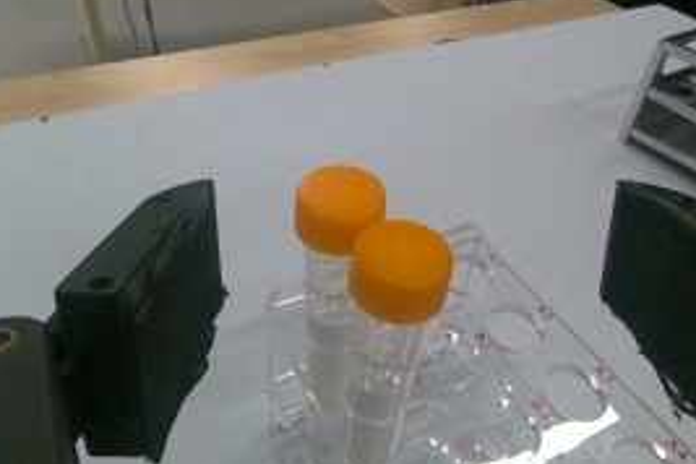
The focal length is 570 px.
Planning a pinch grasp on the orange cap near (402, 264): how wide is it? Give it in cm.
1.9 cm
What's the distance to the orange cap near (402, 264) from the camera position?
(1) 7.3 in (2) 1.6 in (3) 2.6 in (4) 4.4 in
4
